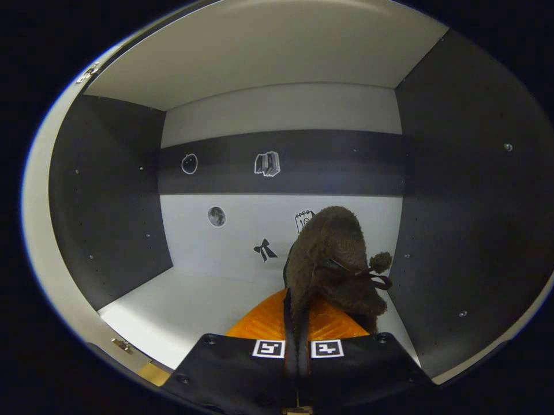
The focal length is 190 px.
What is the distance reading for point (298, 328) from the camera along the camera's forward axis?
8.2cm

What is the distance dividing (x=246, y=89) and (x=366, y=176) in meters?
0.291

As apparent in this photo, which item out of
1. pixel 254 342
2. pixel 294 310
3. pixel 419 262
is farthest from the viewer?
pixel 419 262

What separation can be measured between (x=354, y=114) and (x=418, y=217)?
0.210 metres

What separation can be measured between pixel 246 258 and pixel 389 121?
38.5 cm

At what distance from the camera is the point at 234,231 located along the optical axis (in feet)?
1.108

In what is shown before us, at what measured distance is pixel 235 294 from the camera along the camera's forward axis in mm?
312

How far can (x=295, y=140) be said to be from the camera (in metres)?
0.284

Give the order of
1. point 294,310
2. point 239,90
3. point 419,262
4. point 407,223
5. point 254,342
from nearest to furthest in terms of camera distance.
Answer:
1. point 254,342
2. point 294,310
3. point 419,262
4. point 407,223
5. point 239,90

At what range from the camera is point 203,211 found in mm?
347

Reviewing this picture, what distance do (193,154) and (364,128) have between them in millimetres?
319

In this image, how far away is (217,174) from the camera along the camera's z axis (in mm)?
326

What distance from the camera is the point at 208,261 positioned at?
1.207 feet

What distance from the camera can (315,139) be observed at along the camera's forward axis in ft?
0.906

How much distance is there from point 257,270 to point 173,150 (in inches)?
13.15

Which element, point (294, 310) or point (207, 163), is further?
point (207, 163)

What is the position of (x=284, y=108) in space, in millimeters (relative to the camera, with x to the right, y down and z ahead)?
(8, -195, 278)

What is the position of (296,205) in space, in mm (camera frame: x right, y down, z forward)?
(32, -4, 302)

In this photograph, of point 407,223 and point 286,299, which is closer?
point 286,299

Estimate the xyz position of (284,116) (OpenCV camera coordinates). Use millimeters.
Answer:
(8, -177, 281)

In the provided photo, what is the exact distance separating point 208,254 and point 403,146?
44.0 centimetres

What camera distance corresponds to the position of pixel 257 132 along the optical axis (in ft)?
0.971

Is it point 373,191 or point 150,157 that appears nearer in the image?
point 373,191
